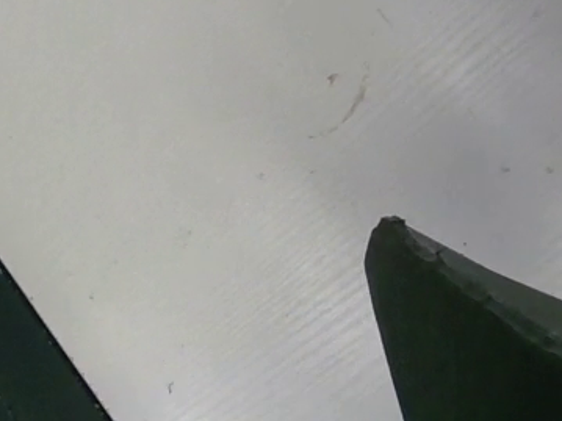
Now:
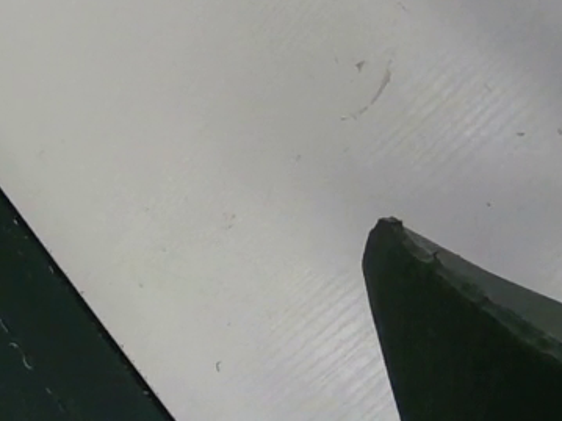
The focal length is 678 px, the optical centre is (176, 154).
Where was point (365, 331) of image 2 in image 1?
[324, 366]
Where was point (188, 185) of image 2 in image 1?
[142, 195]
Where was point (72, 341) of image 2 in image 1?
[21, 348]
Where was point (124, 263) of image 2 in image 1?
[74, 272]
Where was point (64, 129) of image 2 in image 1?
[12, 123]
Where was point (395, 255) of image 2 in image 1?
on the gripper
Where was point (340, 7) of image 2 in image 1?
[312, 9]
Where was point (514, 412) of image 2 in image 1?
on the gripper
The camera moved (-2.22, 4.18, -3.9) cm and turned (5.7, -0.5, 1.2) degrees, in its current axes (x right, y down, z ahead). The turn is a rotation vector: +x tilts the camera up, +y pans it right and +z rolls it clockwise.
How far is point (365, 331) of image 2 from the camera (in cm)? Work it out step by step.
Same point in image 1: (324, 366)
Lens distortion: small
Without the rotation = (324, 366) rotated by (-5.7, 0.5, -1.2) degrees = (341, 440)
Parallax in y = 440 − 331 = 109 px
Pixels from centre = 440 − 154 = 286 px
Depth = (focal length × move down − pixels from centre × move ahead) ÷ parallax = (678 × 4.18 − 286 × (-3.9)) ÷ 109 = (2834.04 − (-1115.4)) ÷ 109 = 3949.44 ÷ 109 = 36.2 cm
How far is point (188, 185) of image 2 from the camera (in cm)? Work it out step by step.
Same point in image 1: (142, 195)
Lens distortion: small
Without the rotation = (142, 195) rotated by (-5.7, 0.5, -1.2) degrees = (149, 264)
Parallax in y = 264 − 185 = 79 px
Pixels from centre = 264 − 154 = 110 px
Depth = (focal length × move down − pixels from centre × move ahead) ÷ parallax = (678 × 4.18 − 110 × (-3.9)) ÷ 79 = (2834.04 − (-429)) ÷ 79 = 3263.04 ÷ 79 = 41.3 cm
